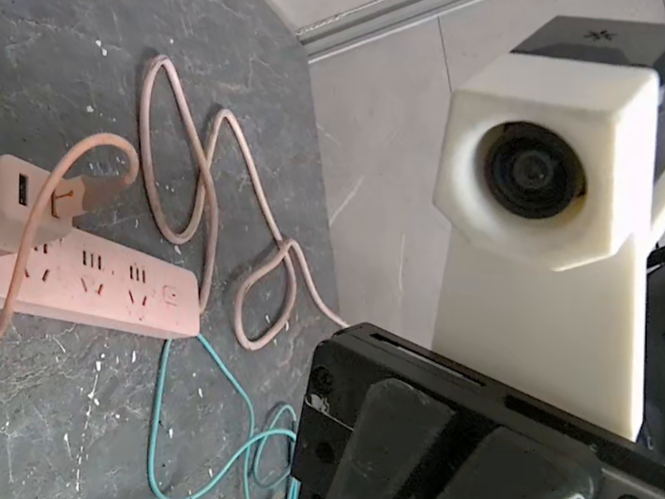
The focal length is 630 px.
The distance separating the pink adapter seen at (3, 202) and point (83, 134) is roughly 17.6 cm.
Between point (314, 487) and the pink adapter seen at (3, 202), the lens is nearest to point (314, 487).
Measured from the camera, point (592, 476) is 13.9 cm away.
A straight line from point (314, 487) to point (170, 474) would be 27.4 cm long.
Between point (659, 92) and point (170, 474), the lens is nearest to point (659, 92).
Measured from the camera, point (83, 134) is 39.2 cm away.
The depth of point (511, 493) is 12.8 cm.
